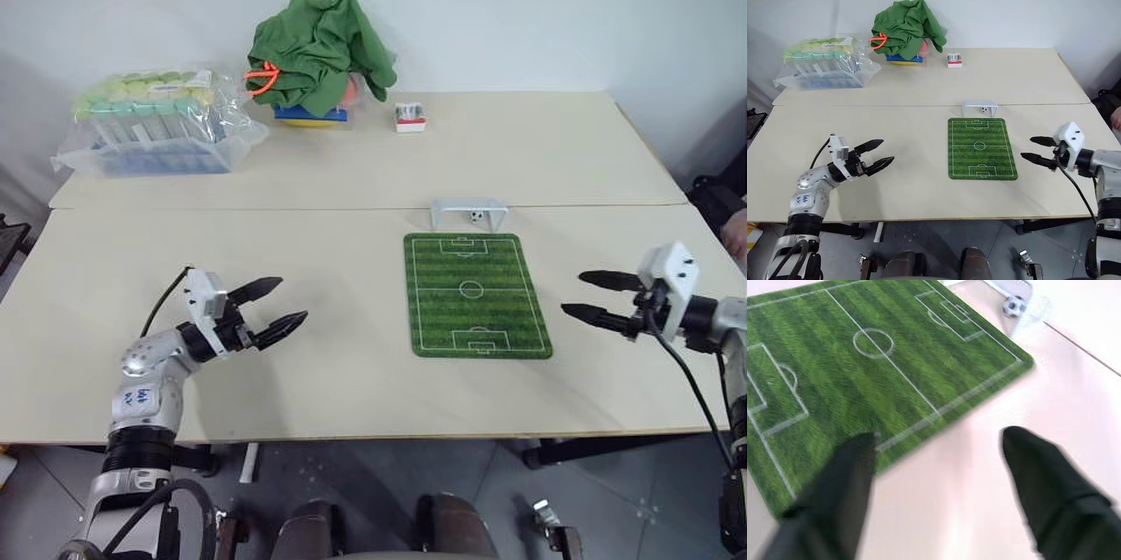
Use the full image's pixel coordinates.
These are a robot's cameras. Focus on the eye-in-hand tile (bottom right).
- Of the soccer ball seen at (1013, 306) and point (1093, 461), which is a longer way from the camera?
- The soccer ball seen at (1013, 306) sits farther back.
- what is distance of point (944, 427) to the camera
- Around 16.3cm.
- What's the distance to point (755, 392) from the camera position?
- Approximately 14.8cm.
